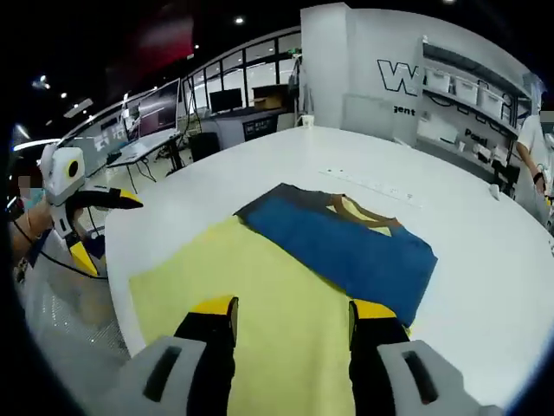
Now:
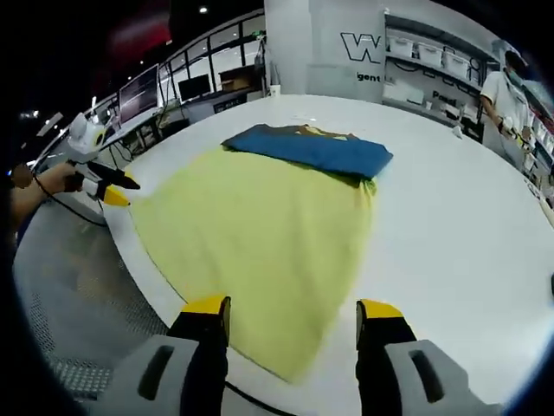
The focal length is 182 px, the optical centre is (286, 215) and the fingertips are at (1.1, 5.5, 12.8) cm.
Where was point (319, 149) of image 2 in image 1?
[355, 254]
